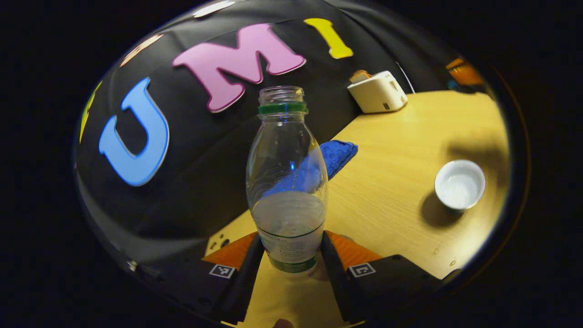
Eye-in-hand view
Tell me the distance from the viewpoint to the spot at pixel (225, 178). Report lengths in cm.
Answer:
41.9
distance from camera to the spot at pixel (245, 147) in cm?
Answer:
41.7
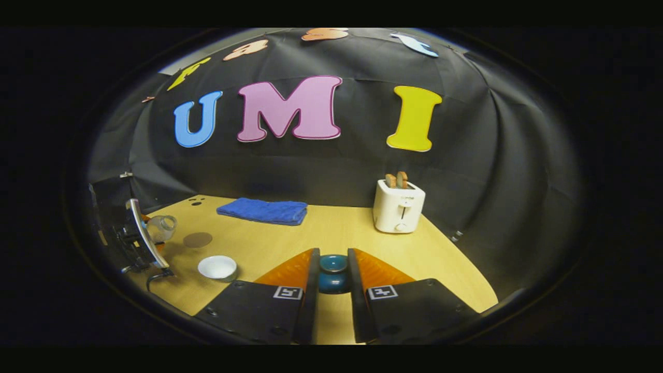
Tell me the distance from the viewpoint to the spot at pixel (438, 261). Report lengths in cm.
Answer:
27.4
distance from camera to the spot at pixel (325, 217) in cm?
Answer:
52.3
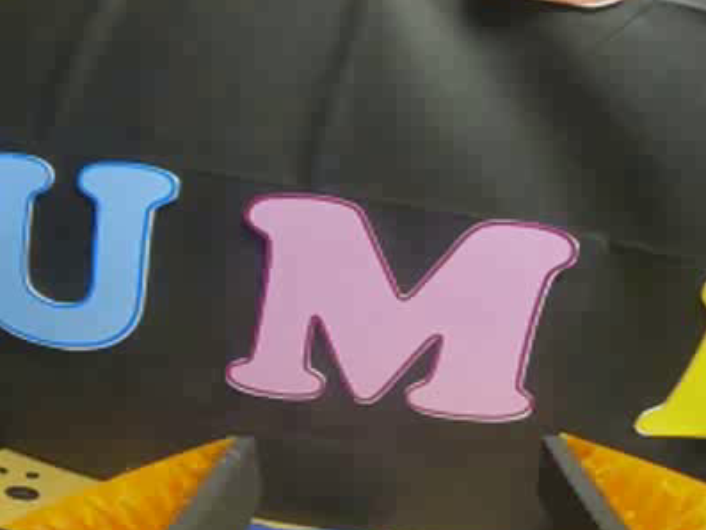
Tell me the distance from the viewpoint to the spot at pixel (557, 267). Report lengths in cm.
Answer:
55.2
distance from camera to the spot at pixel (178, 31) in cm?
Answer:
56.9
